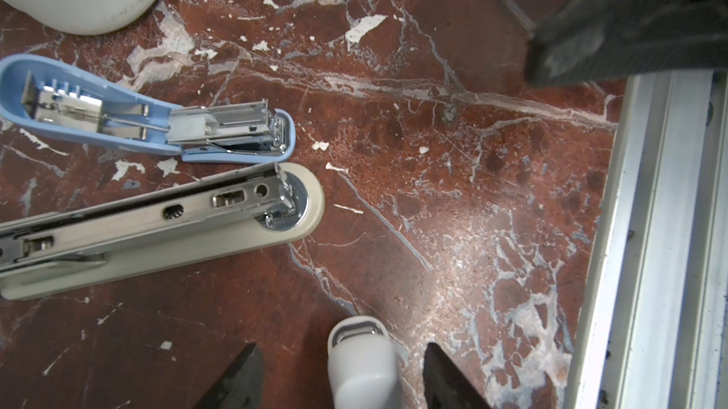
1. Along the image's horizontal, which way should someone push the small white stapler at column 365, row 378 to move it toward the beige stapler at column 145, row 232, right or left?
left
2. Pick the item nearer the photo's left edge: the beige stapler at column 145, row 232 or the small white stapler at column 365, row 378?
the beige stapler
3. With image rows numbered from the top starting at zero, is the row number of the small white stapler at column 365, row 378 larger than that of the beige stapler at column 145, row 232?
yes
